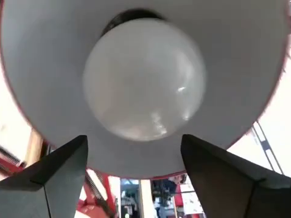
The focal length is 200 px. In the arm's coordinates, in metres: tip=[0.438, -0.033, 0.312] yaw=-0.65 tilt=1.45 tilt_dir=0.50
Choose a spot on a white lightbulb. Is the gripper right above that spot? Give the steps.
White lightbulb: at (145, 79)
Spot straight below the gripper: (136, 142)
Error right in the picture ≈ -0.027 m (measured parallel to the ground, though from here the point appears right of the landing spot)
Error up in the picture ≈ 0.019 m
Picture right, in the arm's axes = (cos(yaw), sin(yaw)) = (cos(-0.65), sin(-0.65)) = (0.796, -0.605)
Picture up, in the arm's axes = (-sin(yaw), cos(yaw)) = (0.605, 0.796)
Move = error right × picture right + error up × picture up = -0.027 × (0.796, -0.605) + 0.019 × (0.605, 0.796) = (-0.010, 0.031) m
Goal = tip + move = (0.438, -0.033) + (-0.010, 0.031) = (0.428, -0.002) m
Length of the move = √((-0.010)² + 0.031²) = 0.033 m
Lined up (within 0.02 m)? 0.033 ≥ 0.02, so no
